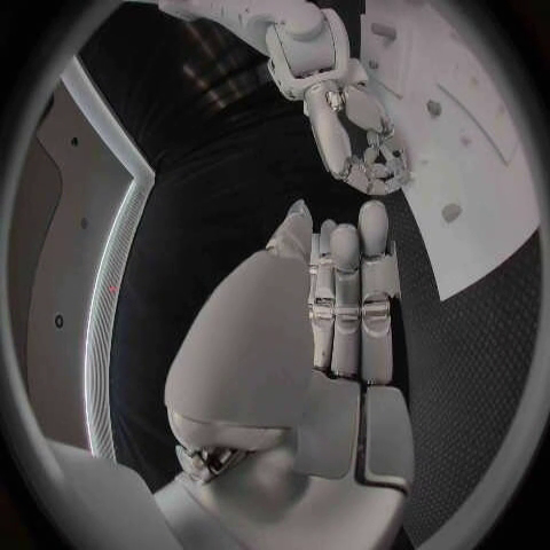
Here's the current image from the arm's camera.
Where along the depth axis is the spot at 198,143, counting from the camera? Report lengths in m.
1.190 m
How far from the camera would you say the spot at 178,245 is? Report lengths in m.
0.905 m
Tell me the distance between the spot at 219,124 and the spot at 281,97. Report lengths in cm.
55.7 cm
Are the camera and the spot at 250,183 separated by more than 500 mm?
yes
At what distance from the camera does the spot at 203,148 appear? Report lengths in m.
1.221 m
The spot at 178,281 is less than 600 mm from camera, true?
no
